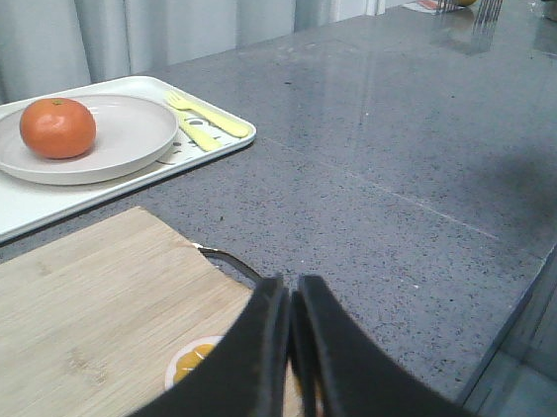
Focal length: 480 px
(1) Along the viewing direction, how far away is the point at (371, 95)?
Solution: 73.4 centimeters
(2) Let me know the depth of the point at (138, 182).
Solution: 48.5 centimeters
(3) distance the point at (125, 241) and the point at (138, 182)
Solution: 10.3 centimeters
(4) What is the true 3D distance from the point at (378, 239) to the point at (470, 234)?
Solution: 8.8 centimeters
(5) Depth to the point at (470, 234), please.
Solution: 44.5 centimeters
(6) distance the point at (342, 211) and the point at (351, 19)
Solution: 82.8 centimeters
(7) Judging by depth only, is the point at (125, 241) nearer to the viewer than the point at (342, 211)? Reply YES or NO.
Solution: YES
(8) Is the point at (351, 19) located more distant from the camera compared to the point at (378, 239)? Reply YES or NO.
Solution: YES
